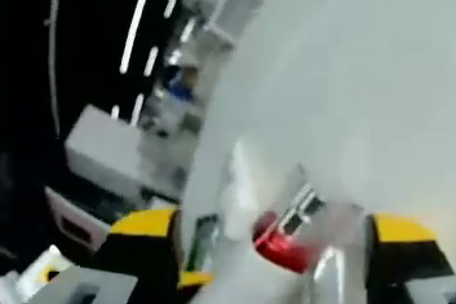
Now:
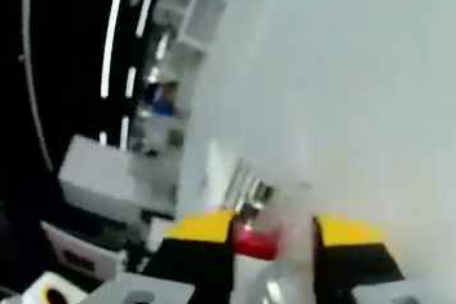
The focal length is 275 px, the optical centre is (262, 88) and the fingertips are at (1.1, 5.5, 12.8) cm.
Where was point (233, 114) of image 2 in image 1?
[258, 110]
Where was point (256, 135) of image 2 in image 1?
[280, 132]
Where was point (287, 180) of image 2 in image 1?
[315, 177]
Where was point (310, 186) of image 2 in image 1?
[337, 185]
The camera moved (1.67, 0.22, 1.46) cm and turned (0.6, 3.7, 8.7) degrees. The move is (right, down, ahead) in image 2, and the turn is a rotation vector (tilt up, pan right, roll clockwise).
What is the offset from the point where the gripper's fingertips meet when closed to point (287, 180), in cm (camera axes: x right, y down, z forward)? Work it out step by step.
Same point in image 1: (315, 177)
Lens distortion: too large to triangulate
Depth by eye ≈ 16.5 cm
Right of the camera ≈ 1.5 cm
Down from the camera ≈ 5.8 cm
Offset = (right, down, depth) − fingertips = (1.5, 5.8, 16.5) − (1.1, 5.5, 12.8) = (0.4, 0.3, 3.7) cm
Between the fingers? no
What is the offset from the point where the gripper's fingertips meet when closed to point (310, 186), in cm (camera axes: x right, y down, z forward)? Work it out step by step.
Same point in image 1: (337, 185)
Lens distortion: too large to triangulate
Depth by eye ≈ 13.9 cm
Right of the camera ≈ 2.6 cm
Down from the camera ≈ 5.3 cm
Offset = (right, down, depth) − fingertips = (2.6, 5.3, 13.9) − (1.1, 5.5, 12.8) = (1.5, -0.2, 1.1) cm
Between the fingers? maybe
